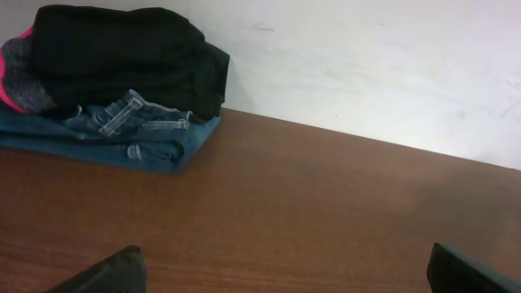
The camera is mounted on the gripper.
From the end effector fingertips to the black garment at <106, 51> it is 385 mm.
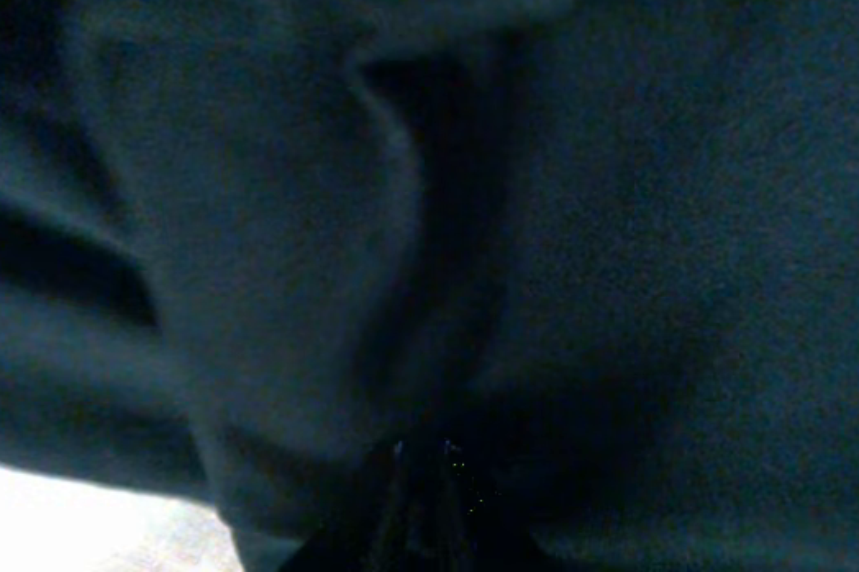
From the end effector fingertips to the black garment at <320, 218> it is 49 mm.
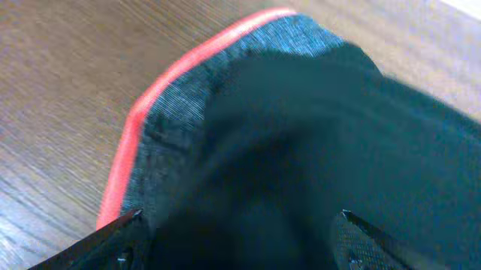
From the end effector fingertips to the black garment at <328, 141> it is 105 mm.
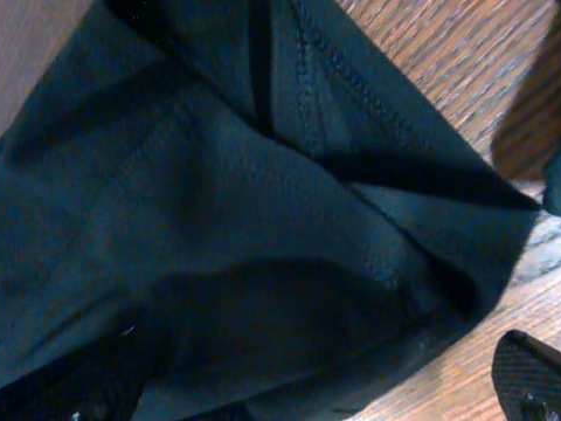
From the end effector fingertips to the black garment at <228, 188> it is 52 mm.
